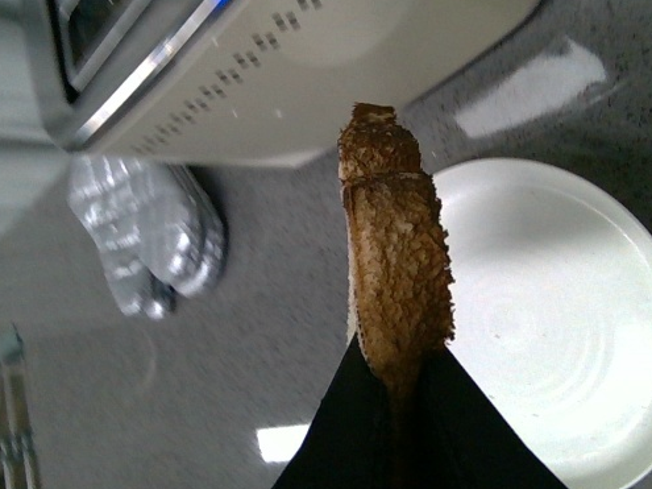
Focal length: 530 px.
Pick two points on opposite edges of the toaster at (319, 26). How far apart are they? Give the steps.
Physical size ≈ 27.1 cm
Edges: (25, 26), (516, 26)
Size in the image = 516 - 25 = 491 px
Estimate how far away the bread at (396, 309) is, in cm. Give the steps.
Physical size ≈ 1.7 cm
Edges: (350, 312), (451, 306)
Size in the image = √((451 - 350)² + (312 - 306)²) = 101 px
Depth = focal length · physical size / size in the image = 530 · 1.7 / 101 = 8.9 cm
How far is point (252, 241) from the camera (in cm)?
45.1
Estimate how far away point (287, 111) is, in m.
0.28
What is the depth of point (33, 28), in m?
0.29
